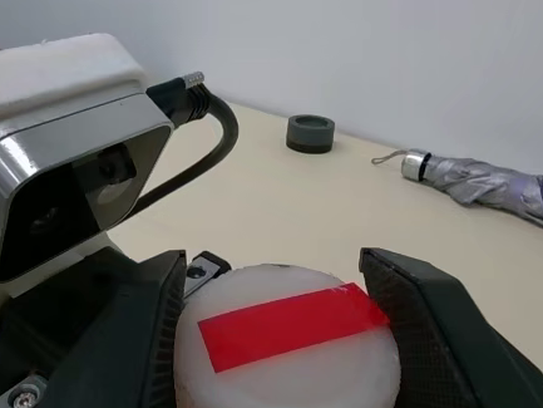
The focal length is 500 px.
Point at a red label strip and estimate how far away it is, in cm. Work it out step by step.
Pixel: (250, 334)
Endpoints: (206, 347), (371, 300)
Size in the image = sqrt((371 - 206)^2 + (347 - 300)^2) = 172 px
Actual size: about 3.0 cm
Distance from the camera = focal length * actual size / size in the image = 500 * 3.0 / 172 = 8.7 cm
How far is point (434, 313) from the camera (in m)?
0.074
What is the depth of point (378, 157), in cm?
68.2
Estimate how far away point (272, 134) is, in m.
0.742
